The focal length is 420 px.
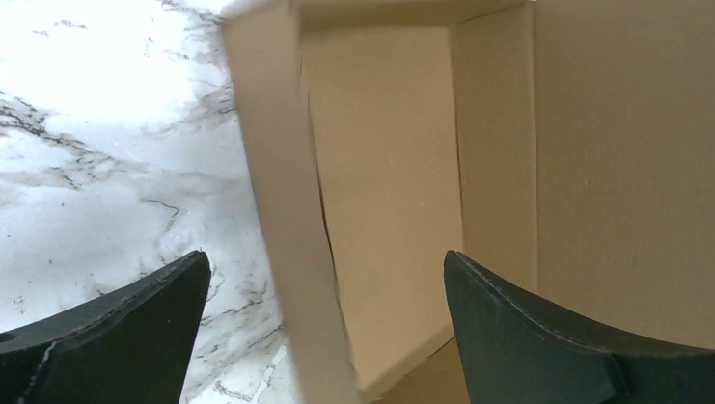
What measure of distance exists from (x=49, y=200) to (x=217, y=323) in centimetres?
9.6

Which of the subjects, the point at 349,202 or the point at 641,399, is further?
the point at 349,202

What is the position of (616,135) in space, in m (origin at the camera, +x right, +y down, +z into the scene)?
(0.150, -0.039, 0.245)

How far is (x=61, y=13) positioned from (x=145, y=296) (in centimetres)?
12.5

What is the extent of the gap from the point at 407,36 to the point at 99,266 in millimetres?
225

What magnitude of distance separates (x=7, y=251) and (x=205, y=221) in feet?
0.25

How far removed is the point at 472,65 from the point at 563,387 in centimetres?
27.0

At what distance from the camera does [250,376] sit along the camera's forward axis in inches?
8.99

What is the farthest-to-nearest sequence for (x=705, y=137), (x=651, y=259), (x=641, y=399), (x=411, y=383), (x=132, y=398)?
(x=411, y=383) > (x=651, y=259) > (x=705, y=137) > (x=132, y=398) > (x=641, y=399)

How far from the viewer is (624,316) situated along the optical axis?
259mm

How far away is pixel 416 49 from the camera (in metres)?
0.29

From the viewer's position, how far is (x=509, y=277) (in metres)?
0.32

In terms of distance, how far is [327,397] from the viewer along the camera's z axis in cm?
23.1

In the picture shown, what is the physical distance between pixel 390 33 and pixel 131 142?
171 mm

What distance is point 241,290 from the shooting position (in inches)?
8.63

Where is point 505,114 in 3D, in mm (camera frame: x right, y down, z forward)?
(102, -61, 293)

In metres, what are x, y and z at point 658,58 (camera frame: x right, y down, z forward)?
(0.160, -0.076, 0.225)

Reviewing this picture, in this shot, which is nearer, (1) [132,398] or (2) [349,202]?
(1) [132,398]

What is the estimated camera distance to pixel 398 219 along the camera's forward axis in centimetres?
29.5

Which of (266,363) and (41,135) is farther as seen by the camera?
(266,363)

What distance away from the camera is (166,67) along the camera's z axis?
182 millimetres

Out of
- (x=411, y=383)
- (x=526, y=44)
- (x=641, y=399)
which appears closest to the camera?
(x=641, y=399)

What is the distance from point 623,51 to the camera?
0.24 m
